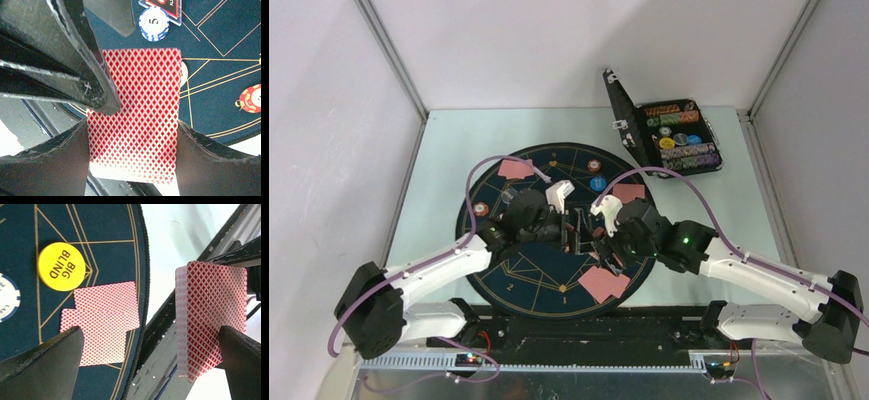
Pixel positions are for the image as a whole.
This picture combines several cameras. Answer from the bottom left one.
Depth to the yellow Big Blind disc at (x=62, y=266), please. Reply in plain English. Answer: 24.8 centimetres or so.
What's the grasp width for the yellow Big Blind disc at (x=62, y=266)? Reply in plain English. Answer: Just about 5.1 centimetres.
